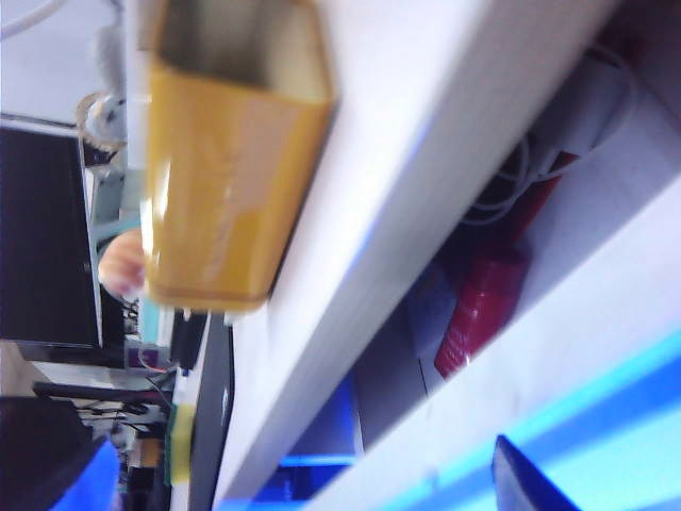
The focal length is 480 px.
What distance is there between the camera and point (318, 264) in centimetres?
15.9

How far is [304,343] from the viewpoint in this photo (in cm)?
16.8

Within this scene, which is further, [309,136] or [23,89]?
[23,89]

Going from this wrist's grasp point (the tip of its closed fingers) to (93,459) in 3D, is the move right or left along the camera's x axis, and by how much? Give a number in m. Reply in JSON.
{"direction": "left", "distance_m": 0.037}

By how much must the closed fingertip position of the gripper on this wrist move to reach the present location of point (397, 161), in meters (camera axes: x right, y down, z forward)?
(0.020, -0.057, 0.009)

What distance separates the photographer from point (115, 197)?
2.651 ft

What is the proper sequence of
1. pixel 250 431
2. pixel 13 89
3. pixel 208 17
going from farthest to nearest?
pixel 13 89
pixel 250 431
pixel 208 17

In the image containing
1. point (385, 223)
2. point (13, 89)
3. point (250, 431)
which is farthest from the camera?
point (13, 89)

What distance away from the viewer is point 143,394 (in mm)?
1447

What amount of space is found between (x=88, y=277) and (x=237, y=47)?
753mm

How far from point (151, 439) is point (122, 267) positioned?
156.8cm

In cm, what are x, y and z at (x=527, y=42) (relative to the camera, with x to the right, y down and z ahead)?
(3.1, -3.6, 8.3)

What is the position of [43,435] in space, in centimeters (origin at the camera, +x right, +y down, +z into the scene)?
(-75.9, 45.5, 121.2)

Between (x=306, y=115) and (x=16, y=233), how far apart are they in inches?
28.07

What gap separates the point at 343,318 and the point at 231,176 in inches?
2.49

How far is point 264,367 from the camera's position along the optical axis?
0.236 metres

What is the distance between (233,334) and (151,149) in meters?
0.237

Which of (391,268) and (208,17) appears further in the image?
(208,17)

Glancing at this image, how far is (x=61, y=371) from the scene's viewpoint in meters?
1.542

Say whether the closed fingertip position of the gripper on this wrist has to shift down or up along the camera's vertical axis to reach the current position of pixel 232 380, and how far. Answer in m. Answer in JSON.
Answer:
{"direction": "down", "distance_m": 0.050}

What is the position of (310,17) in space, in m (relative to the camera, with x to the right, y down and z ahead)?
(-0.013, -0.086, 0.177)

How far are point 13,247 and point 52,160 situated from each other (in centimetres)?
19.3

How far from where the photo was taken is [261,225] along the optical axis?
0.190 m

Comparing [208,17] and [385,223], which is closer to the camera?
[385,223]

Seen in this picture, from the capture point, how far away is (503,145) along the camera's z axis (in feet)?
0.331

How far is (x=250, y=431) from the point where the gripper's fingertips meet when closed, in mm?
173

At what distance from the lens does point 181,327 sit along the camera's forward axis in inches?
30.33
